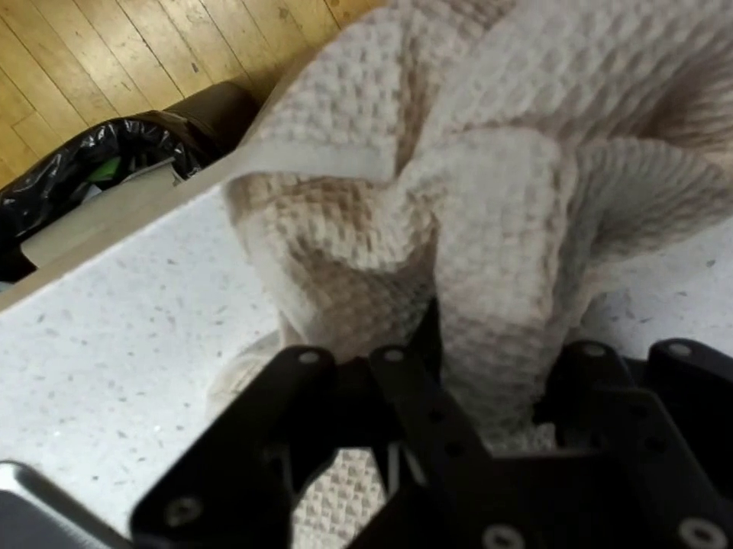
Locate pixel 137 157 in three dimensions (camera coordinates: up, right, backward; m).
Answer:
(0.110, -0.214, -0.523)

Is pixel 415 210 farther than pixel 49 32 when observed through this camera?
No

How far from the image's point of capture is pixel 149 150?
517 millimetres

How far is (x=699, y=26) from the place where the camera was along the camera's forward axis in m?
0.111

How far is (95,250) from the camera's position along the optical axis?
0.159 m

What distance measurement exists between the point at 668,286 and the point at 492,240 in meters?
0.084

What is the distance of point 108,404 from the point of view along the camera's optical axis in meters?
0.175

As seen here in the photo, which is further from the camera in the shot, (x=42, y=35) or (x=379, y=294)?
(x=42, y=35)

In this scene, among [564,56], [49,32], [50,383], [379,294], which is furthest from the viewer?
[49,32]

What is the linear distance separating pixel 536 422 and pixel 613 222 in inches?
1.96

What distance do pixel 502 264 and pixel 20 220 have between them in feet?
1.818

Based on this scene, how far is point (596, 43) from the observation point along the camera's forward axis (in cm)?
11.3

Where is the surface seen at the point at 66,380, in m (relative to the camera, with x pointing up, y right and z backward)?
(-0.033, -0.092, -0.171)

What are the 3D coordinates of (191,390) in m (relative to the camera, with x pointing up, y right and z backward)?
(-0.036, -0.055, -0.175)

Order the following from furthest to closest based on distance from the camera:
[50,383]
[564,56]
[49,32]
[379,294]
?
[49,32]
[50,383]
[379,294]
[564,56]

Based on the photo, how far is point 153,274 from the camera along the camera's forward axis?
6.15 inches

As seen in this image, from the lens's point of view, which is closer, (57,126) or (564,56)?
(564,56)

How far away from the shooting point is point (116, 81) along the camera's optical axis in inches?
38.17

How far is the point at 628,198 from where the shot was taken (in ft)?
0.411

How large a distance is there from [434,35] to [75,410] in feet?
0.499

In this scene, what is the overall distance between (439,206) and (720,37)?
0.065m

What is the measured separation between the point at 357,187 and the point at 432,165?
0.022m

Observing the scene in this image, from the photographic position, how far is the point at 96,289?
6.19 inches
